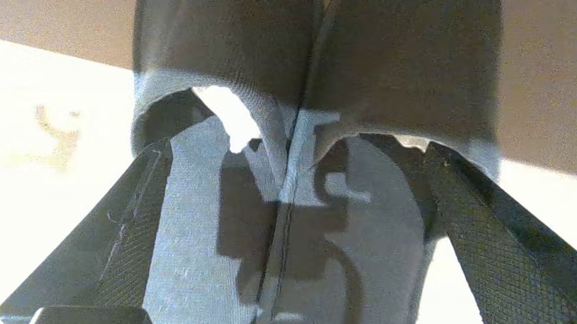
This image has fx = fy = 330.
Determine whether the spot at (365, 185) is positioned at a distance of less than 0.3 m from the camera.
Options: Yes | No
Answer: Yes
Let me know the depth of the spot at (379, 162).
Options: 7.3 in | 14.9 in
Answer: 7.3 in
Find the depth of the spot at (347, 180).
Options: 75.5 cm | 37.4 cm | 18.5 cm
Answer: 18.5 cm
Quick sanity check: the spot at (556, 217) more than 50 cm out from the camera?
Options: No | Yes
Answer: No
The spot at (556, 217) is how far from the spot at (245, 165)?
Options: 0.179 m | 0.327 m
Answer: 0.179 m
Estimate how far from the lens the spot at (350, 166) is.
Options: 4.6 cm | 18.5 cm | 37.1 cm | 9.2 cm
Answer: 18.5 cm
